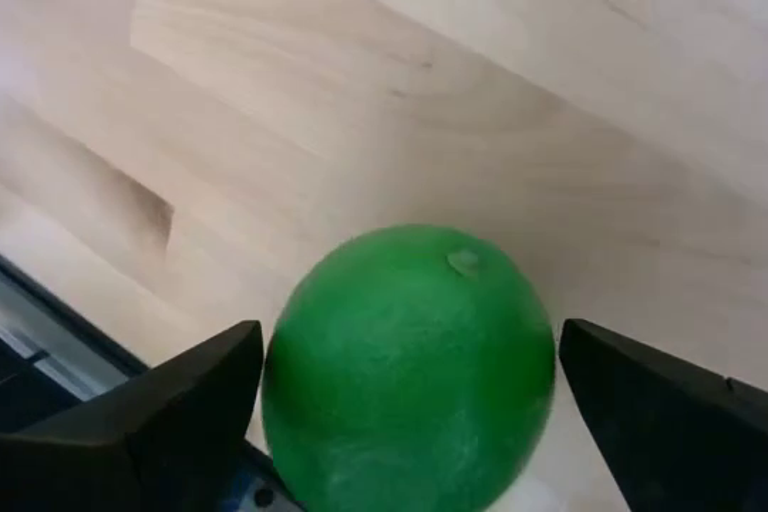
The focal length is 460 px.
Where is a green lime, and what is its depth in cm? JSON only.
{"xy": [410, 379], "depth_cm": 8.8}
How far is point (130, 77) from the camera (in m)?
0.161
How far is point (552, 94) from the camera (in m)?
0.110
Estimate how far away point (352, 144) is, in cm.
13.6
